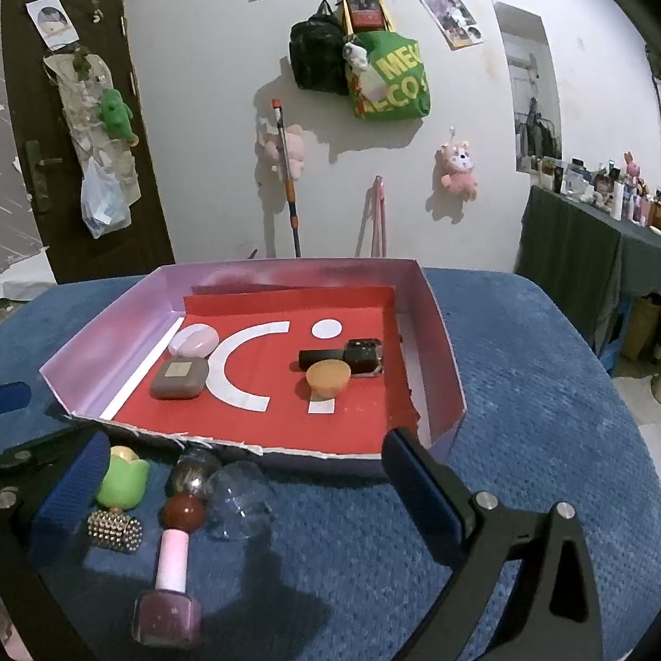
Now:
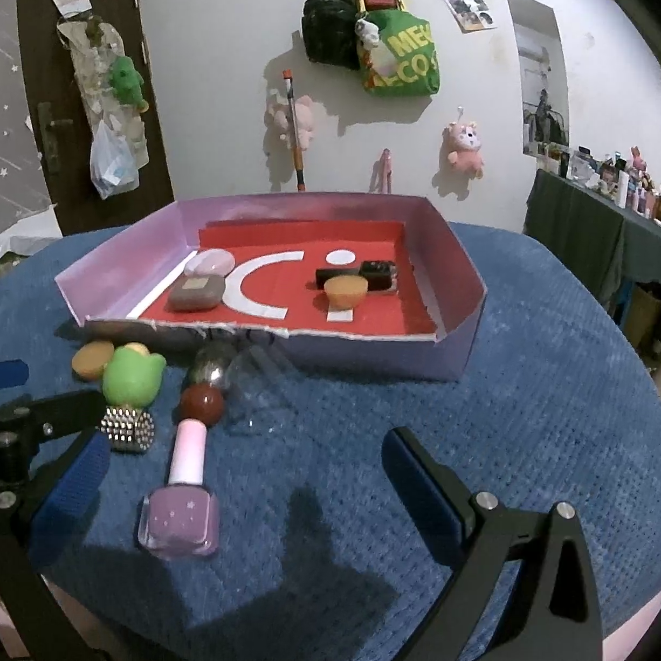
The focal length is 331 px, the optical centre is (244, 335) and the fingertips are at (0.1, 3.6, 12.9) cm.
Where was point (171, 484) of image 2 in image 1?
[157, 590]
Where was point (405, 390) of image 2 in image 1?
[379, 493]
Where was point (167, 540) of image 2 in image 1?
[155, 640]
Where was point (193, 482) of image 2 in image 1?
[177, 590]
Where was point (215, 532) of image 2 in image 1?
[197, 635]
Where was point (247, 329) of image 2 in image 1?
[223, 445]
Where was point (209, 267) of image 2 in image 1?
[193, 346]
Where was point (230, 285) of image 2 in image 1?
[213, 367]
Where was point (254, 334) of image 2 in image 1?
[230, 449]
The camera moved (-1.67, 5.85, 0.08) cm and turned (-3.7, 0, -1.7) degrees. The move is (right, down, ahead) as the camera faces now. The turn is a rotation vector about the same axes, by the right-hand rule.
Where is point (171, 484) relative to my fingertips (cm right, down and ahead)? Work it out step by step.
Match in image 1: (157, 590)
Lens distortion: too large to triangulate
Depth by eye ≈ 14.5 cm
Right of the camera ≈ -3.5 cm
Down from the camera ≈ 7.1 cm
From the fingertips = (right, down, depth) − fingertips = (-3.5, 7.1, 14.5) − (0.1, 3.6, 12.9) = (-3.6, 3.5, 1.6) cm
Is that point where the fingertips would close? no
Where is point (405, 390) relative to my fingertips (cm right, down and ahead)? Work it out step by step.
Match in image 1: (379, 493)
Lens distortion: too large to triangulate
Depth by eye ≈ 19.1 cm
Right of the camera ≈ 10.2 cm
Down from the camera ≈ 3.5 cm
From the fingertips = (right, down, depth) − fingertips = (10.2, 3.5, 19.1) − (0.1, 3.6, 12.9) = (10.1, -0.1, 6.2) cm
Is that point where the fingertips would close? no
